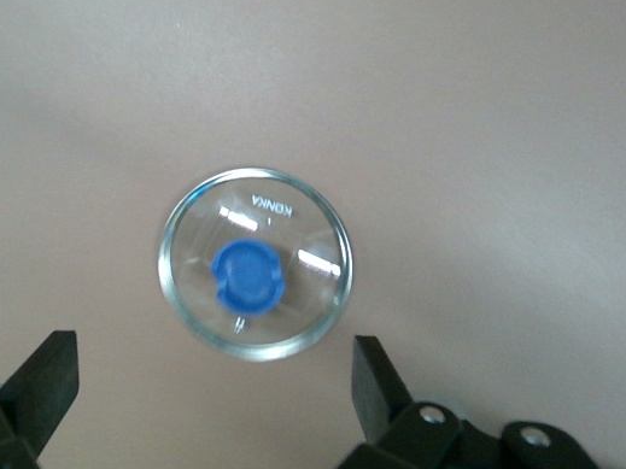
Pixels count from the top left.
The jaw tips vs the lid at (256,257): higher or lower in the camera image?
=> In the camera image, the jaw tips appear lower than the lid at (256,257).
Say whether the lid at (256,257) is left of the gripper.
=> no
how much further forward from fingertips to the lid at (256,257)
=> Around 20.7 centimetres forward.
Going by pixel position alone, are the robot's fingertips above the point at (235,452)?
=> Yes.
